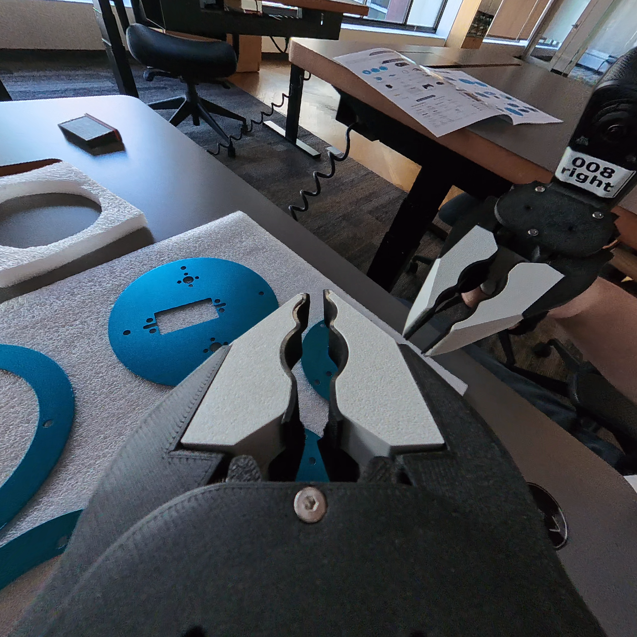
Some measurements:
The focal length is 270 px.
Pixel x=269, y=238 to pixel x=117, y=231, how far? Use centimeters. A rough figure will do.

13 centimeters.

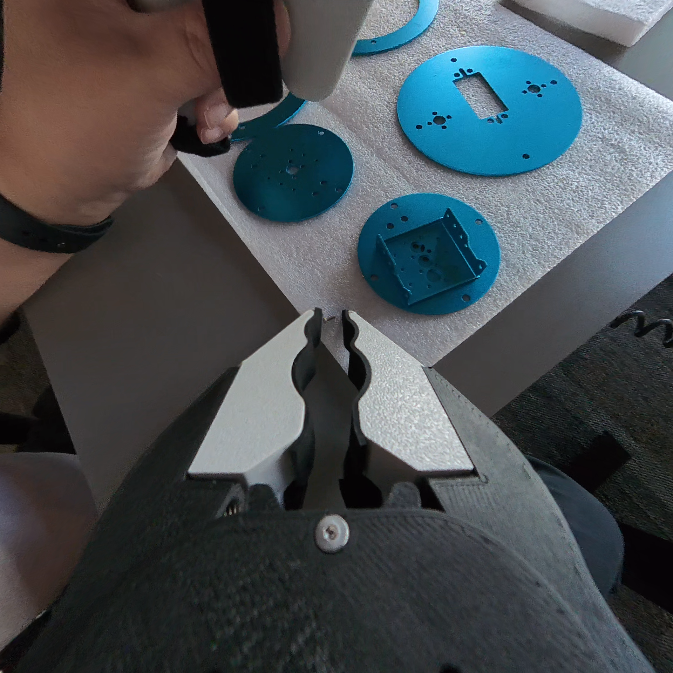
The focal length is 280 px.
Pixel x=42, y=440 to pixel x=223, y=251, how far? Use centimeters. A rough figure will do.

31 centimeters.

